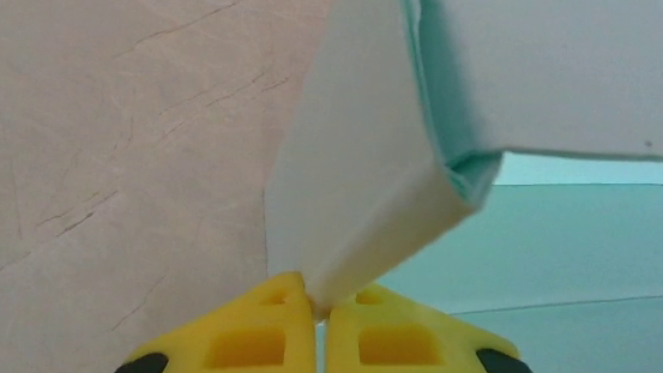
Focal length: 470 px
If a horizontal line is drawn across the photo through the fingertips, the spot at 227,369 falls below it.
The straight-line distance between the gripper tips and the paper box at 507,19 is 0.065 m.
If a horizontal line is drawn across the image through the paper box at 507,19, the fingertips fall below it.
